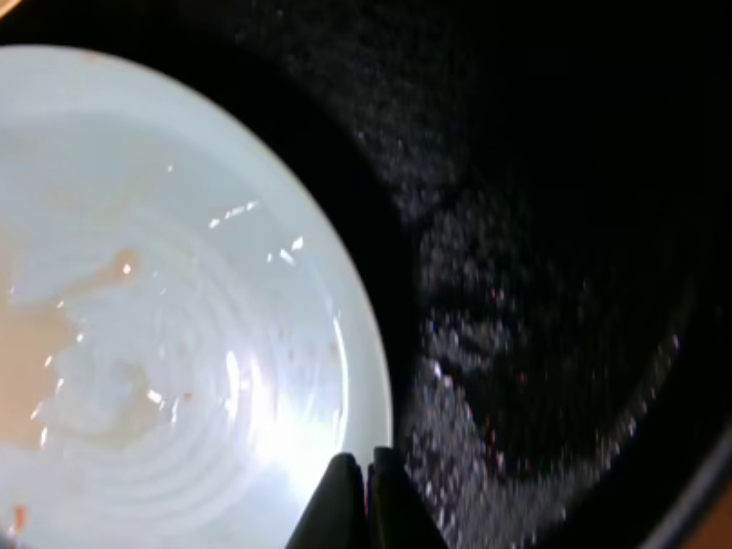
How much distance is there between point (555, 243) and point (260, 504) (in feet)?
0.368

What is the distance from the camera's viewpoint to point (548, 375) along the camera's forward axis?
0.157m

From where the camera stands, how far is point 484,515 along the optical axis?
0.169 m

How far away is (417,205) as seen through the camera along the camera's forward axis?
0.504 feet

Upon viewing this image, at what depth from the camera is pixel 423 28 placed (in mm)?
144

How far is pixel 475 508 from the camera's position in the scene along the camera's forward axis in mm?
169

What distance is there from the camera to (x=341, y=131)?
0.501 feet

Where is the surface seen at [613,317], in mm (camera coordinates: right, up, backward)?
(63, -11, -152)

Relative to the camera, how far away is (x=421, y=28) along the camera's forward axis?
0.145 meters

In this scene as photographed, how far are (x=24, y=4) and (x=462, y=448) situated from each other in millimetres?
172

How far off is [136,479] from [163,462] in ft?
0.038

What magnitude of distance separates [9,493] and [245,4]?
16.6cm

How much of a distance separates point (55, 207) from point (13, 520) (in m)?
0.106

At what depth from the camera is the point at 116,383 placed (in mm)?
170

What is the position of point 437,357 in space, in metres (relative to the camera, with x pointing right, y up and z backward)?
(0.020, -0.023, -0.161)

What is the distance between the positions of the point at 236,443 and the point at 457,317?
0.073 m

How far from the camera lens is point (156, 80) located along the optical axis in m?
0.141

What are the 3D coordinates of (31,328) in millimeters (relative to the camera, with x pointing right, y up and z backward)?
(-99, -16, -170)
